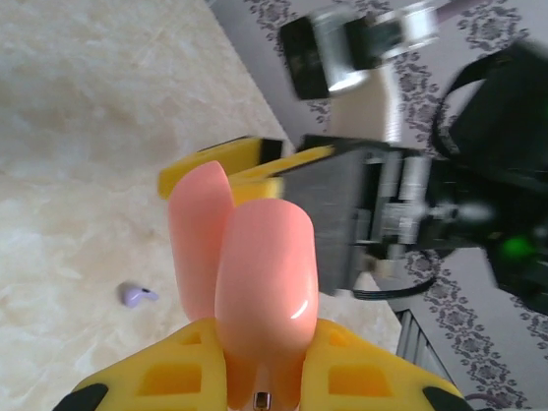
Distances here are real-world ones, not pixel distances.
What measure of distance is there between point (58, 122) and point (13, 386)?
0.21 meters

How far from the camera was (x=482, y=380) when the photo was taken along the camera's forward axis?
0.74 metres

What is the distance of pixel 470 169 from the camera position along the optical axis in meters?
0.22

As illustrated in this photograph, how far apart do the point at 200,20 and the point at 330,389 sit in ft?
2.16

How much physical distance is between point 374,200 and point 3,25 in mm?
360

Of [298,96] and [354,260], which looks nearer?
[354,260]

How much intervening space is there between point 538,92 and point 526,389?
732 millimetres

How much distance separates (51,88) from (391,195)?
12.57 inches

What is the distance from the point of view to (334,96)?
0.632 feet

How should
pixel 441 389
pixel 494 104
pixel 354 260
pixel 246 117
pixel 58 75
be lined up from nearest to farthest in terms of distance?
pixel 441 389 < pixel 354 260 < pixel 494 104 < pixel 58 75 < pixel 246 117

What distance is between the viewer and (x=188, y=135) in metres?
0.46

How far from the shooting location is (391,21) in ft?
0.58

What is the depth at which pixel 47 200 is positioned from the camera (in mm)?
291

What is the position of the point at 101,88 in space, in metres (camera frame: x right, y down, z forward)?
(-0.175, -0.119, 0.385)

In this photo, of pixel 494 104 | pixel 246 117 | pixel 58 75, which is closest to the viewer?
pixel 494 104

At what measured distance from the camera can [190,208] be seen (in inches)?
3.84

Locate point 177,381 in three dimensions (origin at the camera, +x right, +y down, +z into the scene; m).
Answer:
(-0.018, 0.032, 0.070)

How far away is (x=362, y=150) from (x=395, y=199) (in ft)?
0.10

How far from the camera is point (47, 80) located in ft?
1.11

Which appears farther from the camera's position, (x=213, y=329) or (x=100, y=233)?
(x=100, y=233)

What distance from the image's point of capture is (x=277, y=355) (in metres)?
0.07

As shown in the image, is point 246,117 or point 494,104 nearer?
point 494,104

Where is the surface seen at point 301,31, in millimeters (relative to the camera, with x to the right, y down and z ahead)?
(13, -84, 186)
